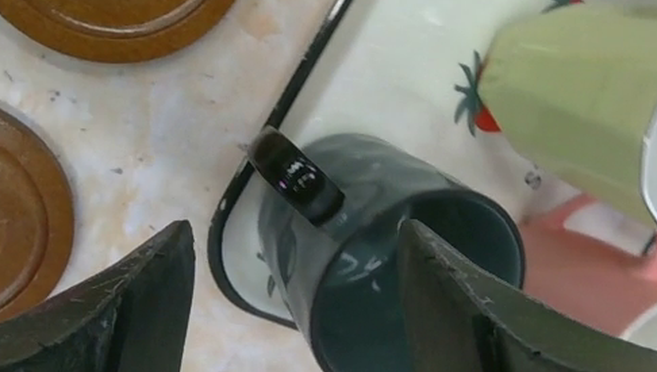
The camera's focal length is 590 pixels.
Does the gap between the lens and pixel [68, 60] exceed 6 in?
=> Yes.
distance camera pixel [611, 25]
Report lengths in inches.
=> 9.0
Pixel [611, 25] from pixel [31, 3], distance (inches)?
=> 8.7
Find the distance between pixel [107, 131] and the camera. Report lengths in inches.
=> 9.6
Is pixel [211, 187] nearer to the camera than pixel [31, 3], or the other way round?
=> pixel [31, 3]
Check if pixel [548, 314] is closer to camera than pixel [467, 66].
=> Yes.
